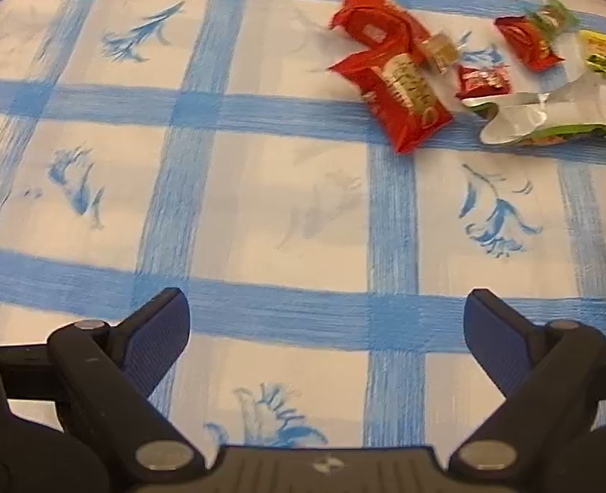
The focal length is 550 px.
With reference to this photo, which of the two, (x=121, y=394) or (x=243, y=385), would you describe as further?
(x=243, y=385)

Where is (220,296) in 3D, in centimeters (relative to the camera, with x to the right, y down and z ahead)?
(-3.9, 2.4, 26.3)

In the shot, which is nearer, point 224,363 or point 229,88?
point 224,363

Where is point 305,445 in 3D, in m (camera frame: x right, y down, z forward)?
(0.000, 0.089, 0.234)

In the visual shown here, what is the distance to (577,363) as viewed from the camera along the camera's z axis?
0.081 m

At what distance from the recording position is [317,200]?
28.6 cm

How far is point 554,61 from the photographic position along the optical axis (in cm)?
32.8

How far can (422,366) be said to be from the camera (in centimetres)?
25.1

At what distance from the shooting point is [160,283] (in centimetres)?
26.4

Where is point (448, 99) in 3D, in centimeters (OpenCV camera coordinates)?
(8.8, -8.8, 31.8)

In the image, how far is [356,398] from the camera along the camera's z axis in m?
0.244

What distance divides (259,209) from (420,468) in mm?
229

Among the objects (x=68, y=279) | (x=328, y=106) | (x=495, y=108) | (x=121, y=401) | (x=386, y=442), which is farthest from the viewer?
(x=328, y=106)

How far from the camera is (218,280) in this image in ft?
0.873

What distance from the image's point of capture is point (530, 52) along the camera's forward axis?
1.066 ft

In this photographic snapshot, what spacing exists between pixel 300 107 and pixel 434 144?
0.080m

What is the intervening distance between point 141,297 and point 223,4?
212mm

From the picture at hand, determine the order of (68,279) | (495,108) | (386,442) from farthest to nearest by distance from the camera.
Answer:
(495,108), (68,279), (386,442)

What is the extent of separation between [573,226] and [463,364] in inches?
4.13

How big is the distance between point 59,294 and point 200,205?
0.286 ft

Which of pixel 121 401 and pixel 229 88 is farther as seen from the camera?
pixel 229 88

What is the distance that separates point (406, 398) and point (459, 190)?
11.7 cm

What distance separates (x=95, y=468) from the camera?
6.0 centimetres
